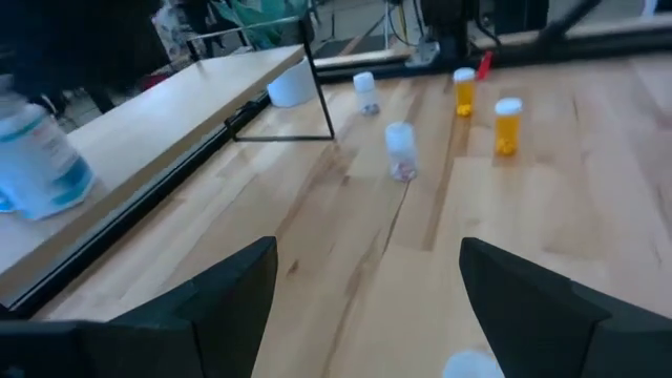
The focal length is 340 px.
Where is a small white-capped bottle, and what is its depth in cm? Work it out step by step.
Location: (364, 83)
Opposite edges: (362, 74), (371, 114)
Apparent size = √((371 − 362)² + (114 − 74)²) = 41 px
True size ≈ 6.8 cm
Distance = focal length × true size ÷ apparent size = 340 × 6.8 ÷ 41 = 56.4 cm
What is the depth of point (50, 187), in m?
0.214
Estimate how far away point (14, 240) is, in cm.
21.2
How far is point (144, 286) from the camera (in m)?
0.366
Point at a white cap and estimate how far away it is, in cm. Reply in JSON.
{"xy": [509, 105], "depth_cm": 36.6}
